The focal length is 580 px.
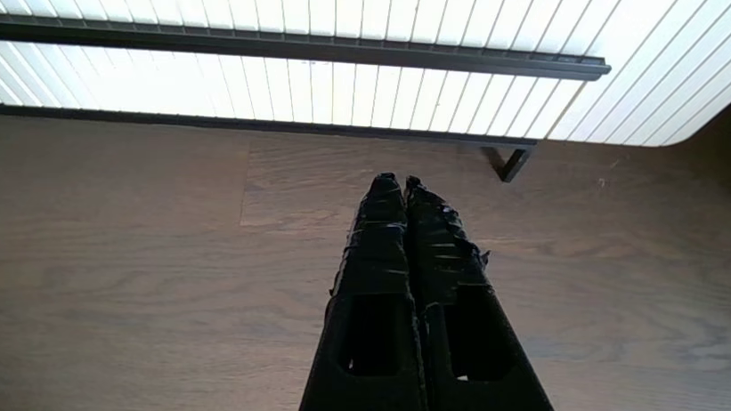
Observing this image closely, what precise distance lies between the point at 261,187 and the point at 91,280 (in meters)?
0.235

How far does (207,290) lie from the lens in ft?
2.233

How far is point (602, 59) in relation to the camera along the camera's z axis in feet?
1.645

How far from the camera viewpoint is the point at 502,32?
48.0 centimetres

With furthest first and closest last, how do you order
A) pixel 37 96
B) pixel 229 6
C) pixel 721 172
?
pixel 721 172, pixel 37 96, pixel 229 6

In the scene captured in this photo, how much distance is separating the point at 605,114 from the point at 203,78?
1.323 ft

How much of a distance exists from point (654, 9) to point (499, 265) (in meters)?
0.354

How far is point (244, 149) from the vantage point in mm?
754

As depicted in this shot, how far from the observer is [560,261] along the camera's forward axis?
0.721 meters

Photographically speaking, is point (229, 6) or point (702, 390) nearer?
point (229, 6)

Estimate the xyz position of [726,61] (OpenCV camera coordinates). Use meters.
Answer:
(0.310, -0.123, 0.504)

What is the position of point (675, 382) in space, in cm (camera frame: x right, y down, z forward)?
(36.5, 21.0, 67.4)

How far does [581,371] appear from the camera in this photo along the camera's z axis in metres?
0.671

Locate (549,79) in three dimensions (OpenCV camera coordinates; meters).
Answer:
(0.168, -0.115, 0.534)

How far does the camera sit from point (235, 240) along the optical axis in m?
0.706

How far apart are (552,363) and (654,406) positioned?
0.416 ft

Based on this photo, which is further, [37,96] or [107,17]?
[37,96]

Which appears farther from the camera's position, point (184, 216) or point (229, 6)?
point (184, 216)

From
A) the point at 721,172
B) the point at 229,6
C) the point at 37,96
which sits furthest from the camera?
the point at 721,172

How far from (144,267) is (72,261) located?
0.089 metres

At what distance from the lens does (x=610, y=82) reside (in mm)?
536

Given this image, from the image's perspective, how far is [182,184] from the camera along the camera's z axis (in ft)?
2.395

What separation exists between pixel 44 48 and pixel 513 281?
1.858 feet
